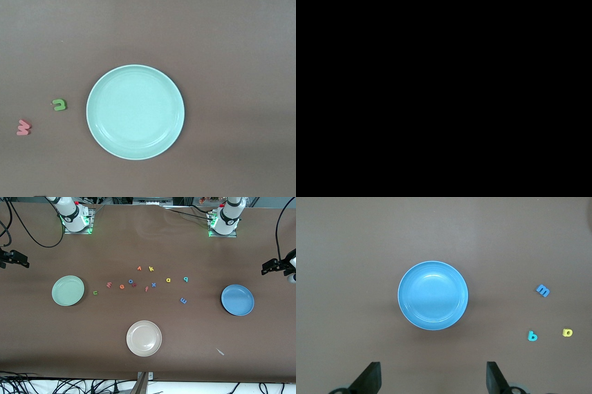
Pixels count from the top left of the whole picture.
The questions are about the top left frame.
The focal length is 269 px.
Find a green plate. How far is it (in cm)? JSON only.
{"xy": [136, 112], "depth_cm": 56.0}
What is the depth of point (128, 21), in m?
0.527
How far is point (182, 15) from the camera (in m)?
0.522
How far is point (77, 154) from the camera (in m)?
0.590
